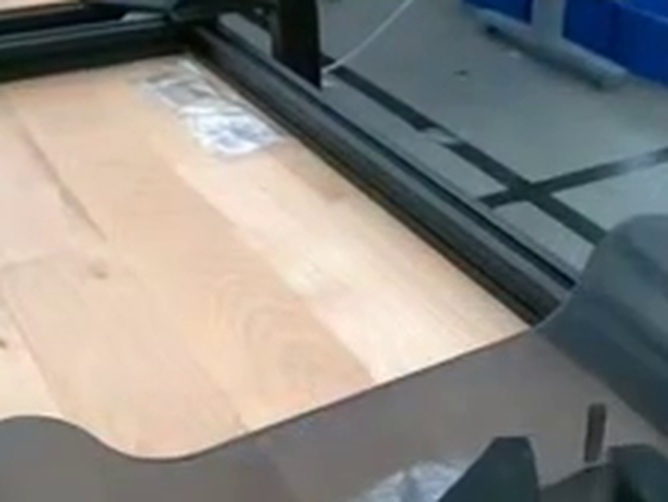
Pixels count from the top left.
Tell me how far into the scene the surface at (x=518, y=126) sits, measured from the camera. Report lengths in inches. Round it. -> about 103 inches
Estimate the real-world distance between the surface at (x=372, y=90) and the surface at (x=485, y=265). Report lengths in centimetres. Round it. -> about 254 centimetres
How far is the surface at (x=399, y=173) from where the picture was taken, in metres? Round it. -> about 0.42 metres
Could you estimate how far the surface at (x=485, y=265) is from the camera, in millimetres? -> about 367 millimetres
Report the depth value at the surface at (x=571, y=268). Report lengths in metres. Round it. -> about 0.34 metres
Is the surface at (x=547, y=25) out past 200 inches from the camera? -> no
